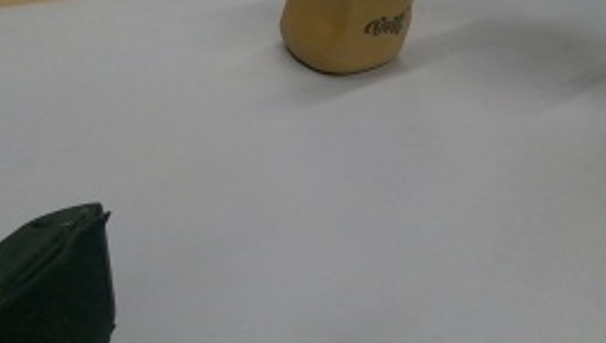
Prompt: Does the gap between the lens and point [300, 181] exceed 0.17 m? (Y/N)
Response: Y

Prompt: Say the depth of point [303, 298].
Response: Point [303, 298] sits about 0.195 m away.

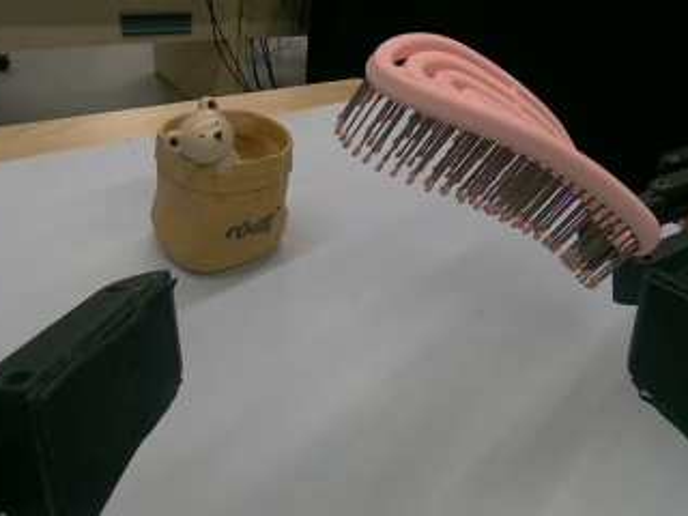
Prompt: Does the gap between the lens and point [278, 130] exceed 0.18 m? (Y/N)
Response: Y

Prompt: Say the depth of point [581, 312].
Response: Point [581, 312] sits about 0.335 m away.

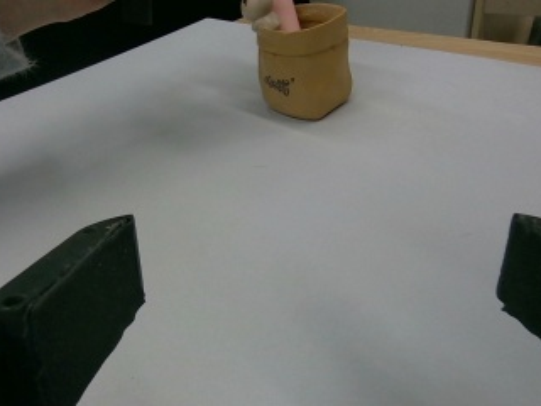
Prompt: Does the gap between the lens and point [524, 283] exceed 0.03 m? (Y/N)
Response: Y

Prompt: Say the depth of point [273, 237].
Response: Point [273, 237] sits about 0.224 m away.

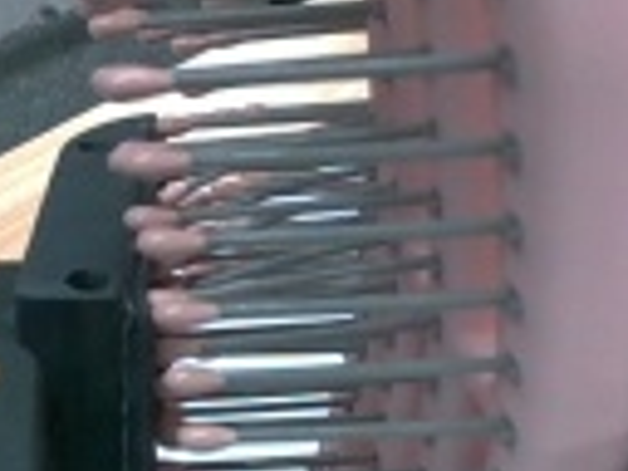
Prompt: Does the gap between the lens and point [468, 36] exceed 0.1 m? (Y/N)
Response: N

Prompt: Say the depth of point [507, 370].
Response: Point [507, 370] sits about 0.074 m away.

